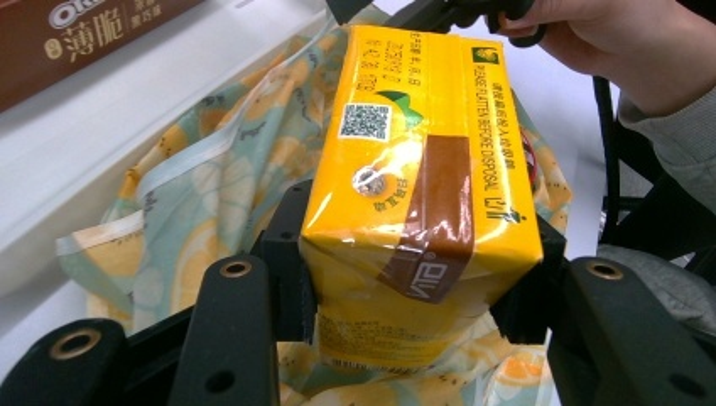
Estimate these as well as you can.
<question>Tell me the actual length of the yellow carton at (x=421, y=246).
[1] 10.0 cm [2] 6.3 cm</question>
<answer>[1]</answer>
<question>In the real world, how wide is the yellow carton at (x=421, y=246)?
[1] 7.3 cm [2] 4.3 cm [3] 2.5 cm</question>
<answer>[2]</answer>
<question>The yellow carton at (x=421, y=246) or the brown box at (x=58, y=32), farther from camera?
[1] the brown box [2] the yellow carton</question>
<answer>[1]</answer>
